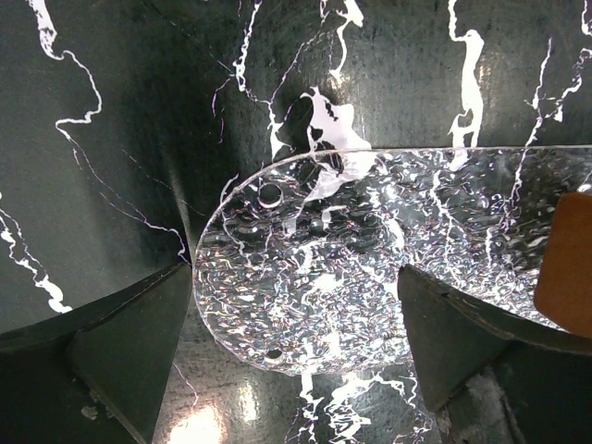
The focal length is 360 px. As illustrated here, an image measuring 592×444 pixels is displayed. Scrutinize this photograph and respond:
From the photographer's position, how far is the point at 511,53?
0.438ft

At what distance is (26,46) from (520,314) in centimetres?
24.6

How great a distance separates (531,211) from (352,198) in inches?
3.48

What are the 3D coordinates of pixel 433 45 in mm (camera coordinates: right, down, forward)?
(49, -64, 128)

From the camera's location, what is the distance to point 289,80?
125mm

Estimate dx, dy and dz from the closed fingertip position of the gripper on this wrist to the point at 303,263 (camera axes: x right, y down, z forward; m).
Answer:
(0.005, -0.003, 0.010)

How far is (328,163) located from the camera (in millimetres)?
141

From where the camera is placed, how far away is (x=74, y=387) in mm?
72

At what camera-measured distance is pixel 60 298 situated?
14.8 cm

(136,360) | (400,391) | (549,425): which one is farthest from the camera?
(400,391)

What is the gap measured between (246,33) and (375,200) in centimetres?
7.9

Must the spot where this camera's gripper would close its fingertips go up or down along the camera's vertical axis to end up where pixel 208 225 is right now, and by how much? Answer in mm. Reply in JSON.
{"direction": "up", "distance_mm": 19}

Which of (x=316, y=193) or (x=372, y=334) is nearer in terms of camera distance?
(x=316, y=193)

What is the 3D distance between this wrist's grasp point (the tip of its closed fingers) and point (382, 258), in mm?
44

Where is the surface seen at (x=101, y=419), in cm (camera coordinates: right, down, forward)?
(-4.5, 4.5, 8.2)

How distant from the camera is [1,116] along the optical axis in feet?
0.380

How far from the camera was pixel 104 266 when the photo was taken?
0.475 feet

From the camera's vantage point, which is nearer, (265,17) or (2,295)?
(265,17)

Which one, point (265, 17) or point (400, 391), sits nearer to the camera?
point (265, 17)

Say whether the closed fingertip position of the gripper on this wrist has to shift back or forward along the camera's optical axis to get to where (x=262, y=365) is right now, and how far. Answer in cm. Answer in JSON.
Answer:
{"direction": "forward", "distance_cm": 3.4}

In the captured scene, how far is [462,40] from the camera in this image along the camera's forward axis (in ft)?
0.422

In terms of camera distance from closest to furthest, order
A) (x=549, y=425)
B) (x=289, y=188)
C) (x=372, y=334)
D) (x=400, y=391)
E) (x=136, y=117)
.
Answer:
(x=549, y=425), (x=136, y=117), (x=289, y=188), (x=372, y=334), (x=400, y=391)

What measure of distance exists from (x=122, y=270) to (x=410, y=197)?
124mm

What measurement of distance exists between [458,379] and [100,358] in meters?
0.088

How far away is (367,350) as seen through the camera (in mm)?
190

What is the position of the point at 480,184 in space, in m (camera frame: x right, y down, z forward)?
(0.080, -0.018, 0.156)

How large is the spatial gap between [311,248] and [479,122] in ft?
0.280
